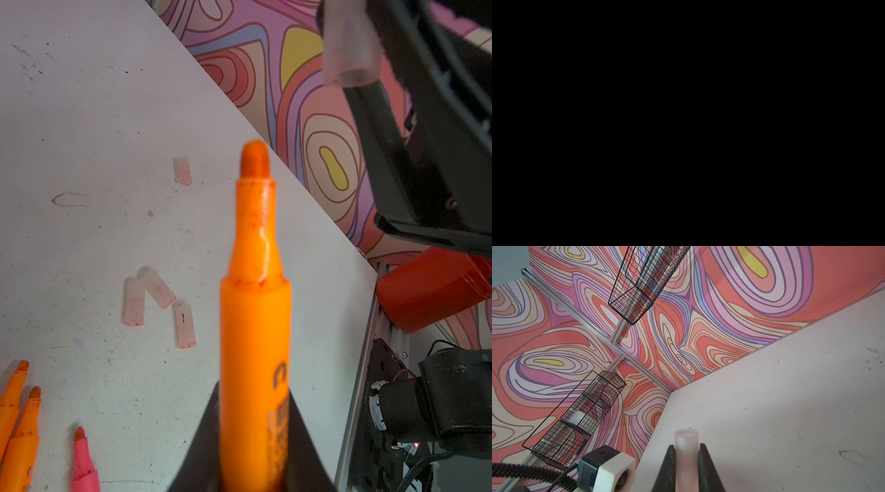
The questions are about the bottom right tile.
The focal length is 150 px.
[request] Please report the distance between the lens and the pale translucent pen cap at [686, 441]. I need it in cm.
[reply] 8.7 centimetres
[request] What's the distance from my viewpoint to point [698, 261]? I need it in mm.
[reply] 463 millimetres
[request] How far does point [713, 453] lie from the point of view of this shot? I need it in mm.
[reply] 403 millimetres
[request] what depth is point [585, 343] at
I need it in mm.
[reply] 784 millimetres
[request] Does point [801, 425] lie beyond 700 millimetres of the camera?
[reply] no
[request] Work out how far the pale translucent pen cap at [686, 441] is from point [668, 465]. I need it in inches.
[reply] 0.7 inches
